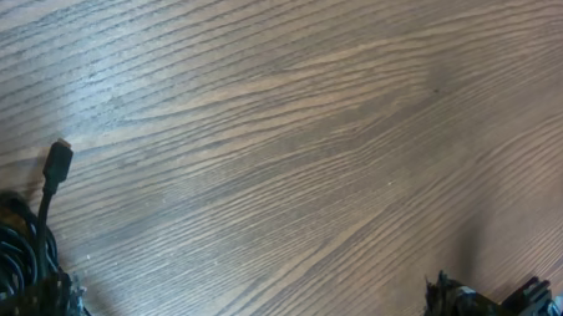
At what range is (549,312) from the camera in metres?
0.561

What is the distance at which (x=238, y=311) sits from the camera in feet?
1.129

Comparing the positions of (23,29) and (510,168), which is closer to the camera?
(23,29)

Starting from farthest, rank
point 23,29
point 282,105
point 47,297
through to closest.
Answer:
point 282,105 → point 23,29 → point 47,297

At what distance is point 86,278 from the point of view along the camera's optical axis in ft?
0.914

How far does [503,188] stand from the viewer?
20.49 inches

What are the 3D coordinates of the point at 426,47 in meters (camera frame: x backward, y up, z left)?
(-0.429, 0.115, -0.151)

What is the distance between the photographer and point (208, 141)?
1.038ft

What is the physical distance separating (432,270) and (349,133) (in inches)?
7.86

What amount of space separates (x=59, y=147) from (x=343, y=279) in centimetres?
28.0

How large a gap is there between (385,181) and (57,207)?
298 millimetres

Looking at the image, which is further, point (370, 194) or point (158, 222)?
point (370, 194)

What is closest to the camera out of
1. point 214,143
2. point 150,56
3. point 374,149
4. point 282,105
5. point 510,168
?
point 150,56

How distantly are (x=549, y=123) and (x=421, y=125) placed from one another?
24.7cm

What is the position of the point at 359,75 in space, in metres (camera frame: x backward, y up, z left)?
(-0.387, 0.079, -0.073)

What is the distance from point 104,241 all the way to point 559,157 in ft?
1.956

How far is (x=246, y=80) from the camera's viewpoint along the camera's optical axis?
32.7 centimetres

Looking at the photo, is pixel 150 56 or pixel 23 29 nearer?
pixel 23 29

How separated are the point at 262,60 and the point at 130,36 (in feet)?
0.349

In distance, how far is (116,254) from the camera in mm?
288

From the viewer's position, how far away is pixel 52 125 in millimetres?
259

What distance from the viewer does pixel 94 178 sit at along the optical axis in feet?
0.903

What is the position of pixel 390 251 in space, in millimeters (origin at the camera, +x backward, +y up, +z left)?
(-430, -98, -113)
